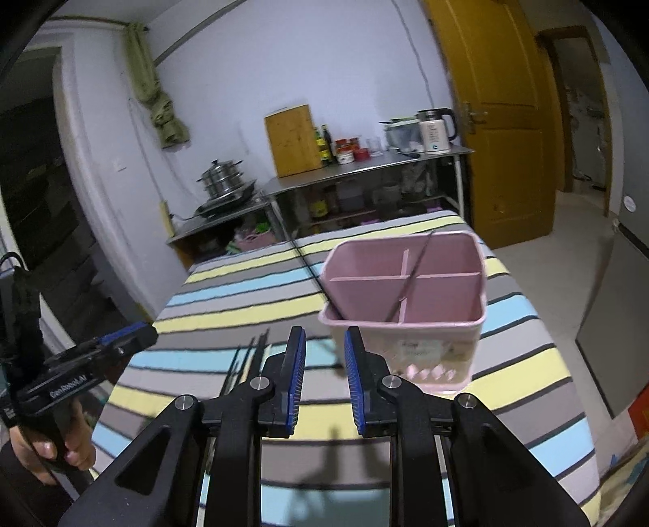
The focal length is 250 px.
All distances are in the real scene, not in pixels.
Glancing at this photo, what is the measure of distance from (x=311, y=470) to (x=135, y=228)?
1.44 metres

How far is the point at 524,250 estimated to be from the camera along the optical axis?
4.273ft

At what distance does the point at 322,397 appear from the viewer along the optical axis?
0.870 feet

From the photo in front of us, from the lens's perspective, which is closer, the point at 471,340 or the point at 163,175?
the point at 471,340

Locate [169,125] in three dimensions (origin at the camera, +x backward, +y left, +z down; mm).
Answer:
(-1279, 1066, -1019)

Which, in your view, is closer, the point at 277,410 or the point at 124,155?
the point at 277,410

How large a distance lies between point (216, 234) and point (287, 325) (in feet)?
4.38

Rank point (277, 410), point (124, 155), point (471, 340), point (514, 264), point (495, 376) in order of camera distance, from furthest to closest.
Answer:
point (514, 264) > point (124, 155) > point (495, 376) > point (471, 340) > point (277, 410)

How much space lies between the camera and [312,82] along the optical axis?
1247mm

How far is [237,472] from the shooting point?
0.139 feet

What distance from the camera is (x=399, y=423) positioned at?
0.06 metres

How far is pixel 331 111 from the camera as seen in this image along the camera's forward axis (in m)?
1.35

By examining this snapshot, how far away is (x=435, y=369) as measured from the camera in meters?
0.21

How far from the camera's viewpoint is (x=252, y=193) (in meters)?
1.53

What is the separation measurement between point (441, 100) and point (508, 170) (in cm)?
63.1

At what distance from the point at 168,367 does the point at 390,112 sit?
66.50 inches

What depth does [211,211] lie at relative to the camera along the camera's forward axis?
1301 mm

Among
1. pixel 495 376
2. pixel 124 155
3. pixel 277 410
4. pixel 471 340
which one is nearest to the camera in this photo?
pixel 277 410

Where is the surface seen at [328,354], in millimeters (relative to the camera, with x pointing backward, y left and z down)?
(-318, -8, 109)

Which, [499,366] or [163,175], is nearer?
[499,366]

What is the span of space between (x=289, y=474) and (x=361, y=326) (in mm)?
174

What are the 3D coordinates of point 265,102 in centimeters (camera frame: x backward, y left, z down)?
(-132.3, 37.1, -110.2)

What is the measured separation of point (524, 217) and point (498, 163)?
46.8cm
